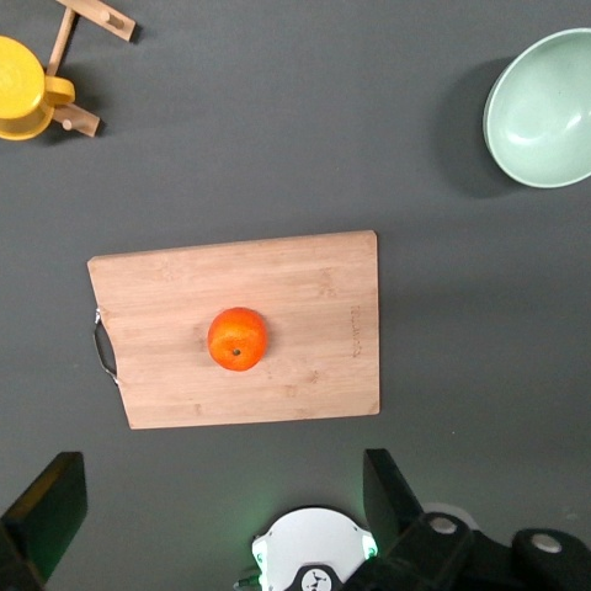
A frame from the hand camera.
<question>In terms of horizontal position, is the cutting board @ x=310, y=286 to the right of the gripper? (yes/no)</question>
<answer>Yes</answer>
<question>Based on this camera view, which vertical direction (down or up) increases the gripper's clearance from the cutting board @ x=310, y=286?</question>
<answer>Down</answer>
<question>From the cutting board @ x=310, y=286 to the orange @ x=237, y=339: what is the 3D move in camera-relative left/right, up/down and forward/back? [m]</question>
<answer>Left by 0.083 metres; down by 0.058 metres; back by 0.028 metres</answer>
